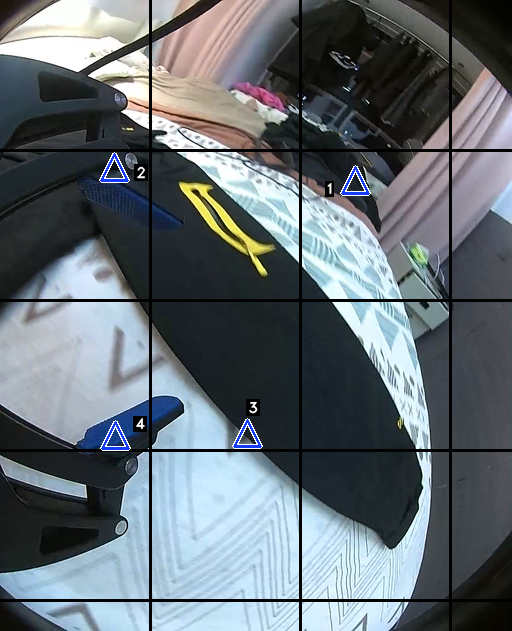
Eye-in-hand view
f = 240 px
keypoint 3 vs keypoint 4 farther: keypoint 3
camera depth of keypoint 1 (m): 0.648
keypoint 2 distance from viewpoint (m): 0.064
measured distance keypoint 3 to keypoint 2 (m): 0.140
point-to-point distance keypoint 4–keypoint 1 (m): 0.841
